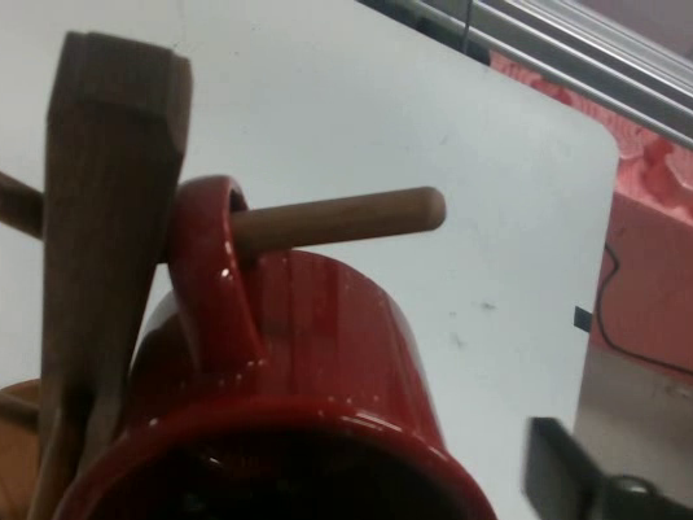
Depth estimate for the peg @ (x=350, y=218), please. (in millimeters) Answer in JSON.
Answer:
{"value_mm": 147}
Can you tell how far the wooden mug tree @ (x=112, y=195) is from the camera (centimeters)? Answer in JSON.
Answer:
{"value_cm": 13.8}
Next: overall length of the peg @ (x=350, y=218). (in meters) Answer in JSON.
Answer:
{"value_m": 0.041}
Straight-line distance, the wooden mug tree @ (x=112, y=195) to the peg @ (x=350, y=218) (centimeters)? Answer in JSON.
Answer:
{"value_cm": 4.4}
